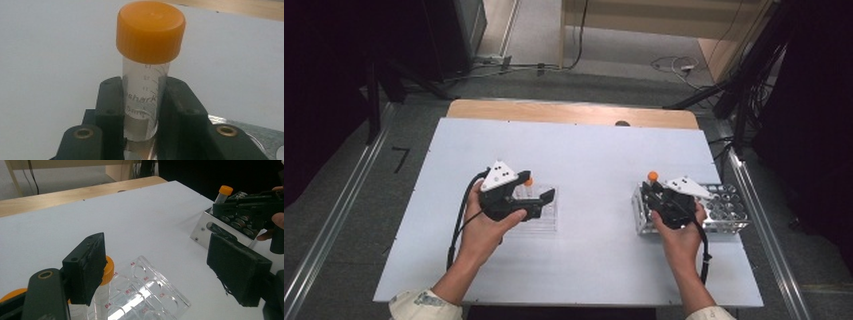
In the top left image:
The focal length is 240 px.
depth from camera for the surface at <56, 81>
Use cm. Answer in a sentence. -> In camera coordinates, the surface at <56, 81> has a depth of 22.6 centimeters.
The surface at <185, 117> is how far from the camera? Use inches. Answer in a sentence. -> The surface at <185, 117> has a depth from the camera of 3.0 inches.
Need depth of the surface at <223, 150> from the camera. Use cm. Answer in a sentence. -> From the viewpoint of this photo, the surface at <223, 150> is 6.5 centimeters away.
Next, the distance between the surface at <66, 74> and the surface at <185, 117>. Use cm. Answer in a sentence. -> The direct distance between the surface at <66, 74> and the surface at <185, 117> works out to 18.3 centimeters.
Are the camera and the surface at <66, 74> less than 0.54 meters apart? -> Yes
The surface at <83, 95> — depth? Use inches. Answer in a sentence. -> The estimated depth of the surface at <83, 95> from the camera is 8.5 inches.
